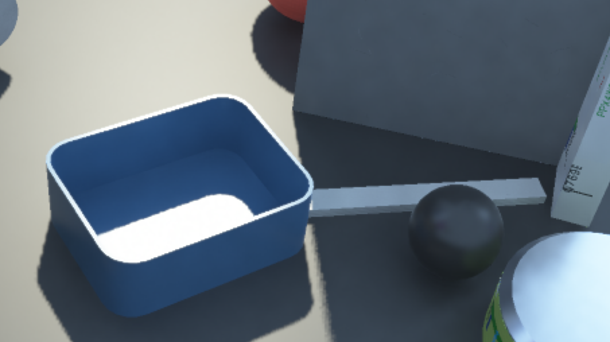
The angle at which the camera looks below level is 43°.
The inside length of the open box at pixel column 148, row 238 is 89mm.
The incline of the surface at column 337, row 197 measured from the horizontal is 0°.
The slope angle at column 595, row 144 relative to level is 90°.
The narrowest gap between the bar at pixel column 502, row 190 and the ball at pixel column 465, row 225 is 16mm.
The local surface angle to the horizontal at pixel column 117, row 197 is 0°.
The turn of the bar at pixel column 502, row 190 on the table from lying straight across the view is 11°.
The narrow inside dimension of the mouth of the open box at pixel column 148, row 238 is 70mm.
